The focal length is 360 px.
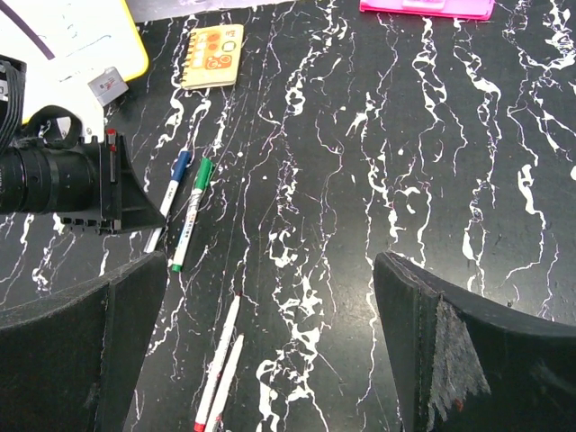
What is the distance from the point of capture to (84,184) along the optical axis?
1.019ft

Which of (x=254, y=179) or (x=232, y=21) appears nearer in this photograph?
(x=254, y=179)

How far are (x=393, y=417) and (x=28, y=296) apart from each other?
1.446ft

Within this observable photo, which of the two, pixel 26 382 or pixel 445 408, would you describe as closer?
pixel 26 382

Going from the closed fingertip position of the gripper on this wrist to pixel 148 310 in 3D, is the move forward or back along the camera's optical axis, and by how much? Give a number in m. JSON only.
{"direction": "back", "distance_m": 0.022}

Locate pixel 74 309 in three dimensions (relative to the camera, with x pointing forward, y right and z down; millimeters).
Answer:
(84, -51, 21)

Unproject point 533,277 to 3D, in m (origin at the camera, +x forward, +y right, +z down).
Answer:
(0.312, 0.218, 0.052)

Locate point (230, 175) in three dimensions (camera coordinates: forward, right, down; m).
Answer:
(0.427, -0.070, -0.053)

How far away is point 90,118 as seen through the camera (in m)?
0.32

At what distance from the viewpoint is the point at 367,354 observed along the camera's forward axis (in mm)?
322

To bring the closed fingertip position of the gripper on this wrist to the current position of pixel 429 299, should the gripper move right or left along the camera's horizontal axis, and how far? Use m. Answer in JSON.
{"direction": "right", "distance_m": 0.045}

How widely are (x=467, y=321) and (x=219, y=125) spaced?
42.8 cm

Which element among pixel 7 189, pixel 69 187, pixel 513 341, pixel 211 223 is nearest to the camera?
pixel 513 341

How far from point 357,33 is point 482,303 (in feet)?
1.50

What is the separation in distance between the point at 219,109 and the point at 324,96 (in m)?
0.14

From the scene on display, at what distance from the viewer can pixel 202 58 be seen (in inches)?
19.40

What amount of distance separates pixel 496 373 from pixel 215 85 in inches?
19.14

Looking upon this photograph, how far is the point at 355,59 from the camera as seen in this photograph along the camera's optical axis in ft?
1.45

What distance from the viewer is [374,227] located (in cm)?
36.2

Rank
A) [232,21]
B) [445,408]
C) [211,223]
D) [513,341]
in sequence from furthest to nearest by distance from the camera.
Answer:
[232,21]
[211,223]
[445,408]
[513,341]

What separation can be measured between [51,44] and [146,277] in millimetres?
532

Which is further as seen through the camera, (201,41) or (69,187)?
(201,41)

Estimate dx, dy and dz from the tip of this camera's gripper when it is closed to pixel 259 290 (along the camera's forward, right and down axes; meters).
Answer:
(0.219, -0.022, 0.057)

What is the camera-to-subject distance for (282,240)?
0.38 metres

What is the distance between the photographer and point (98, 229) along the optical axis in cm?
32.8

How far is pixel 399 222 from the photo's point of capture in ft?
1.17

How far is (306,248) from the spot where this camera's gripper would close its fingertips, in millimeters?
224
